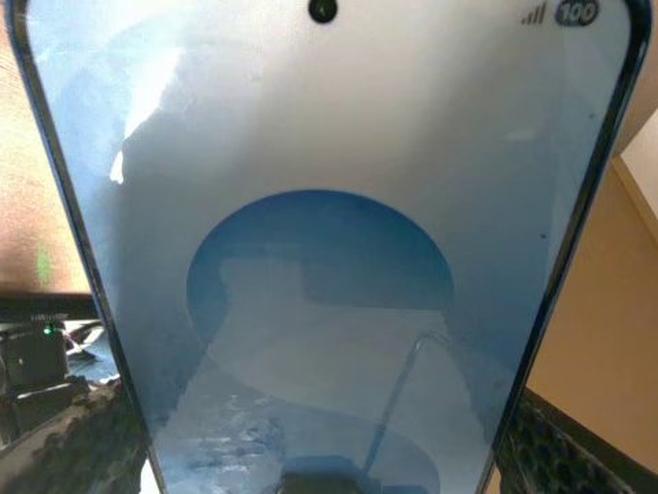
What is the distance between the camera and the spot at pixel (333, 391)? -> 0.090 m
What's the spatial distance between the spot at pixel (385, 409) and the spot at pixel (207, 277)? -> 0.045 m
The spot at pixel (385, 409) is how far from the camera? -> 0.091 m
Is the spot at pixel (298, 168) at less than 0.2 m from the camera? Reply YES or NO. -> YES
